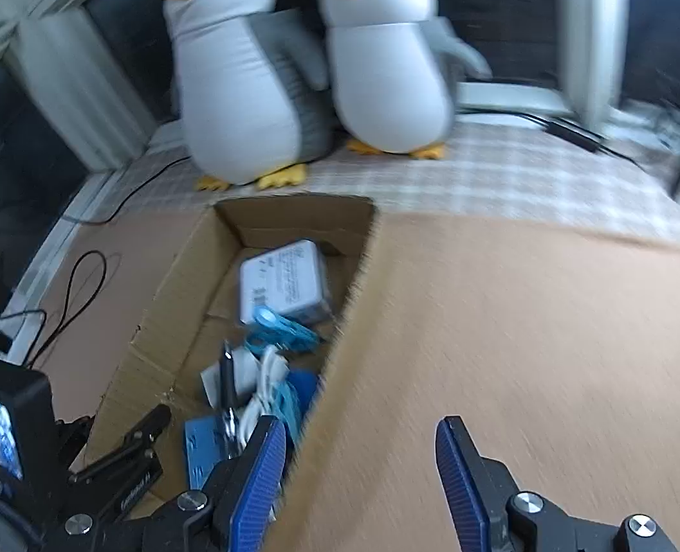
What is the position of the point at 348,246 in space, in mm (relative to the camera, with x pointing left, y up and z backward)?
(-7, 25, -332)

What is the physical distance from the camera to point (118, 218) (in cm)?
53.6

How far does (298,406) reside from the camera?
0.250 meters

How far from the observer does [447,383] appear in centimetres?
25.5

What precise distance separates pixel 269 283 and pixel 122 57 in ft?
1.768

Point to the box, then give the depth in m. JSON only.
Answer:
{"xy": [165, 315], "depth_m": 0.313}

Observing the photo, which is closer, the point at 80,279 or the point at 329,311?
the point at 329,311

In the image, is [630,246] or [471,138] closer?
[630,246]

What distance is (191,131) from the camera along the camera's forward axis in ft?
1.395

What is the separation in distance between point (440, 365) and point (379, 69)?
10.27 inches

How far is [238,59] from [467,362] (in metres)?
0.346

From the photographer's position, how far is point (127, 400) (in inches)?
10.88

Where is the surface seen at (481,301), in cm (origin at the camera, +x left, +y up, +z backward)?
(-10.5, -1.7, -28.4)

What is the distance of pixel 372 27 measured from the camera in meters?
0.301

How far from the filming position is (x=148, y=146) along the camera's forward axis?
2.109ft

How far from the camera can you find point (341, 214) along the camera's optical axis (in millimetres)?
310

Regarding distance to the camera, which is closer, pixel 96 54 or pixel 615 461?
pixel 615 461
